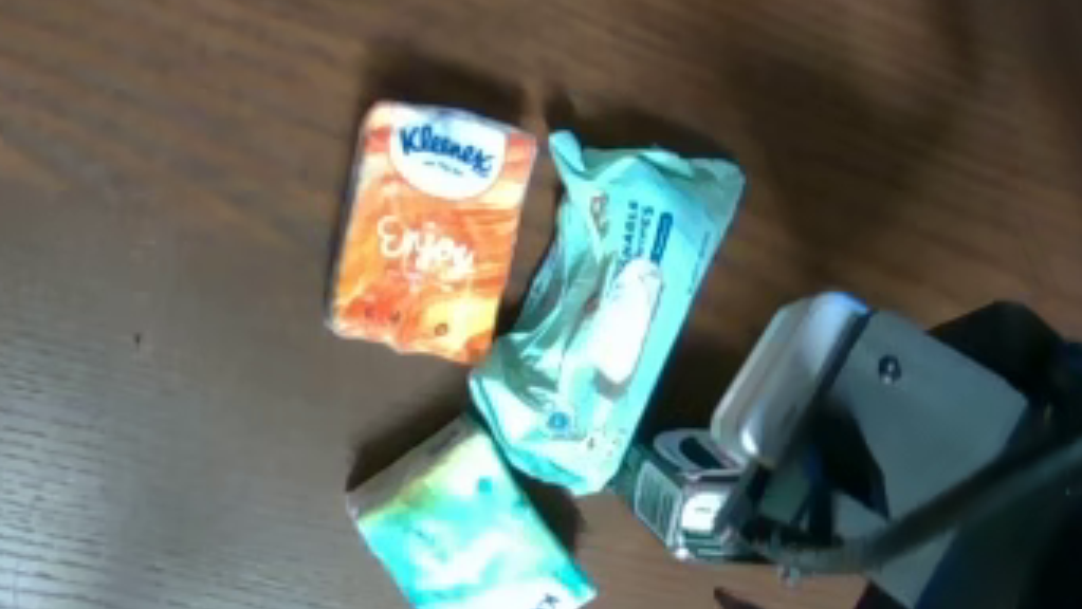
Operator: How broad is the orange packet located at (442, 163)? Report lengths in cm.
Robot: around 5.2 centimetres
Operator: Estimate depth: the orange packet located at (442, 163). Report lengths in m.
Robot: around 0.313 metres
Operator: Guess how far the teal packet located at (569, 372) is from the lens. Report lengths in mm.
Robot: around 328 millimetres
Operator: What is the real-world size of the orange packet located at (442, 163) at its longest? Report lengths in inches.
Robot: around 3.0 inches
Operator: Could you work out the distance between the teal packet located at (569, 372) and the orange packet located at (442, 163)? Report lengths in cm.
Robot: around 7.7 centimetres
